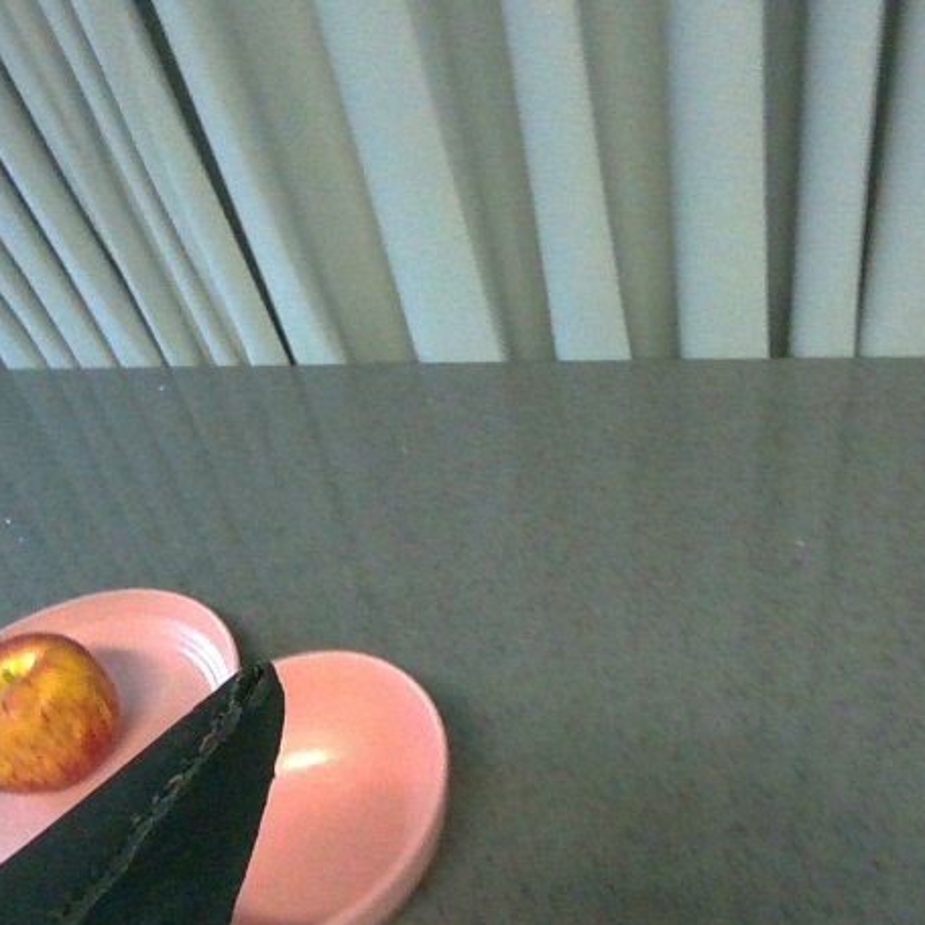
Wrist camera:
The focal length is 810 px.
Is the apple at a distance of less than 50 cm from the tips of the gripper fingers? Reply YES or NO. YES
